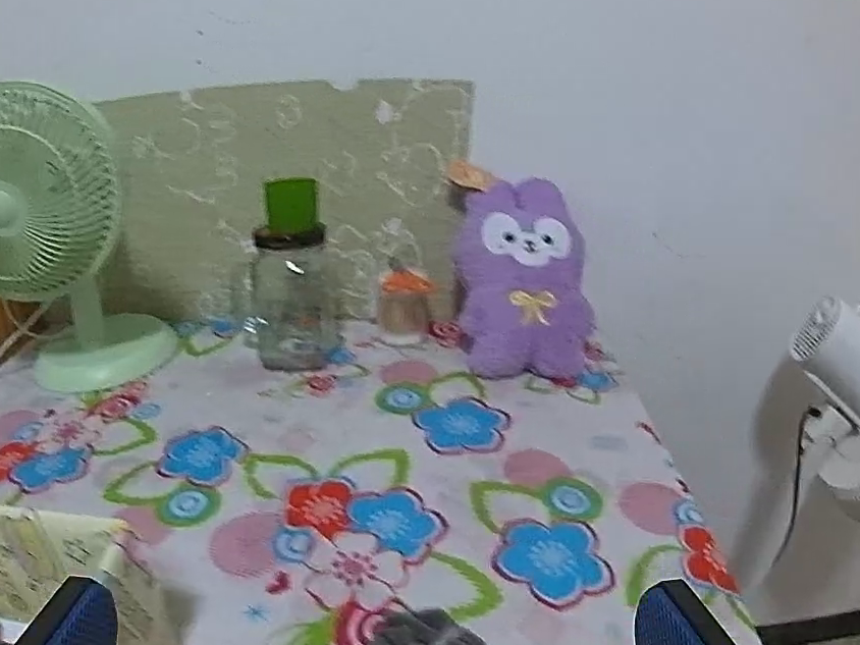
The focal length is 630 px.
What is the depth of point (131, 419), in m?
0.56
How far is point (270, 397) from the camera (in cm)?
58.9
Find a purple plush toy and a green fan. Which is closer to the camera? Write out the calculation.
Purple plush toy: pixel (518, 252), depth ≈ 59.9 cm
Green fan: pixel (19, 174), depth ≈ 45.4 cm
Comparison: 45.4 < 59.9
Closer to the camera: green fan
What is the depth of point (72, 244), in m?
0.51
